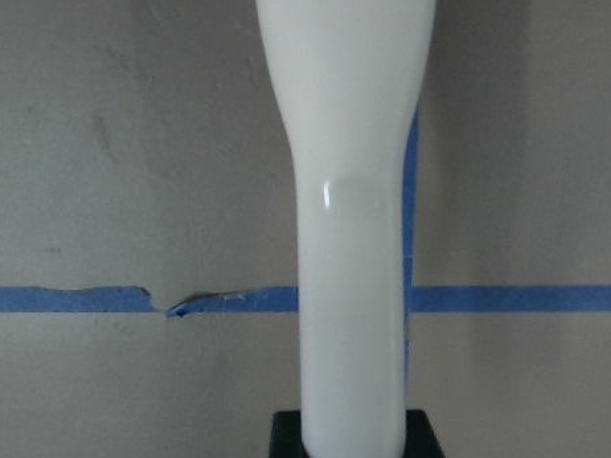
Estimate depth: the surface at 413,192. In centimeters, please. 19.4 cm
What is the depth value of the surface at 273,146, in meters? 0.190 m
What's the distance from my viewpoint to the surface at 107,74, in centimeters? 18.4 cm
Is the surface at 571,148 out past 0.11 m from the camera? yes
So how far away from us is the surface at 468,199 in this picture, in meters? 0.194 m
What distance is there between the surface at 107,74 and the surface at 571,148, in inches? 5.6 in
